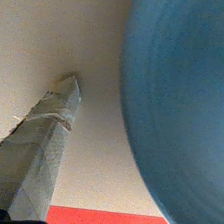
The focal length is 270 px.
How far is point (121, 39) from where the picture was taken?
126 mm

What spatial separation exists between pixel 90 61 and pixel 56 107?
0.038 m

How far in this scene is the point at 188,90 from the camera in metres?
0.129

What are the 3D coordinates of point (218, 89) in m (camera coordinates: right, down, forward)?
(0.054, -0.011, 0.131)

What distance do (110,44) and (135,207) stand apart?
0.254 ft

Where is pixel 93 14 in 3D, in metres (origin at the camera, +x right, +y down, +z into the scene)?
(-0.008, -0.045, 0.125)

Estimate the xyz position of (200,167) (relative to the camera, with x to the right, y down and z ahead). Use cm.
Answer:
(4.4, 2.7, 13.0)

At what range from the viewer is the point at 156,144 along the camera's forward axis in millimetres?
125

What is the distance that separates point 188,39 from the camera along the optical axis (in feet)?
0.419

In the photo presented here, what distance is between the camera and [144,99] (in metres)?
0.124

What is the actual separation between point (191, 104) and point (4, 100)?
8.3 centimetres

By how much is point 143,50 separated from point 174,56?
16 millimetres

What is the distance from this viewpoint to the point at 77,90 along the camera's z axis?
11.8 cm

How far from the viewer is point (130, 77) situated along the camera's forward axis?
123 millimetres

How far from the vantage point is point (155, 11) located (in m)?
0.122

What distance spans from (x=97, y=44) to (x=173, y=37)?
36 millimetres

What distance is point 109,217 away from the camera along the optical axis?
0.420ft

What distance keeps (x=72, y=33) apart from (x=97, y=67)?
0.060 feet
